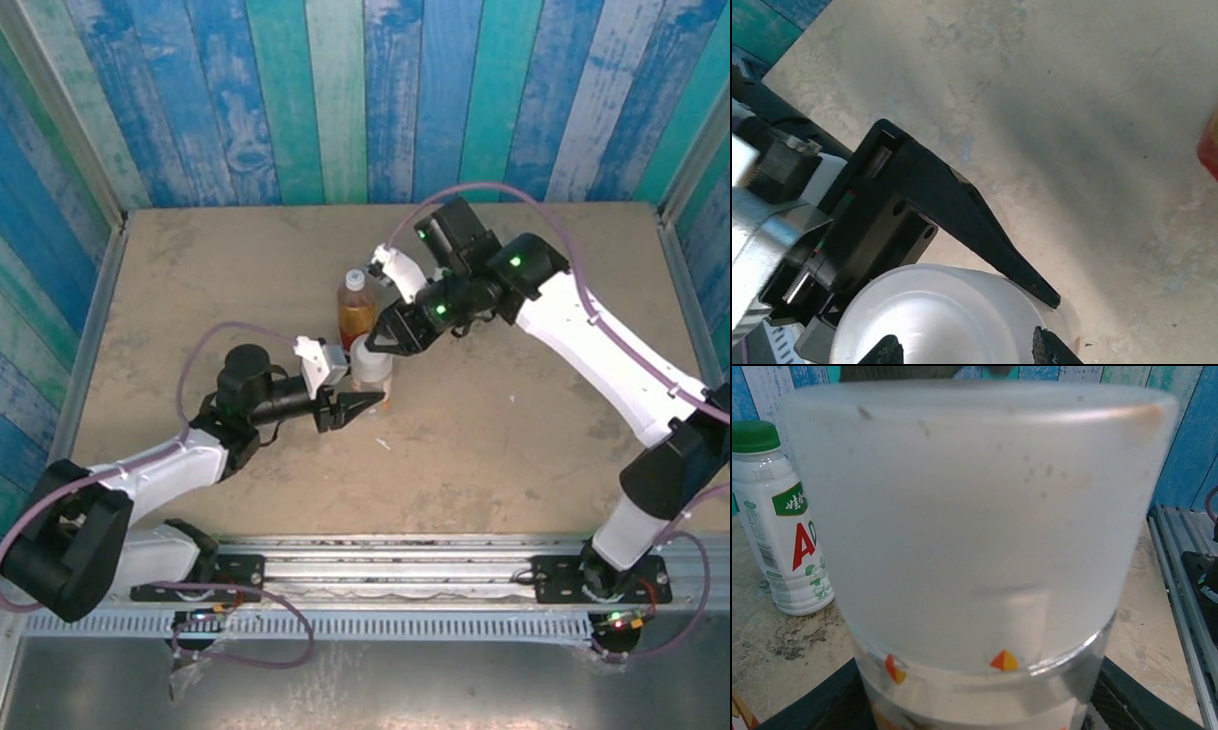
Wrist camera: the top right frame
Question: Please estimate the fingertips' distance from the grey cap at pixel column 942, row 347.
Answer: 0.3in

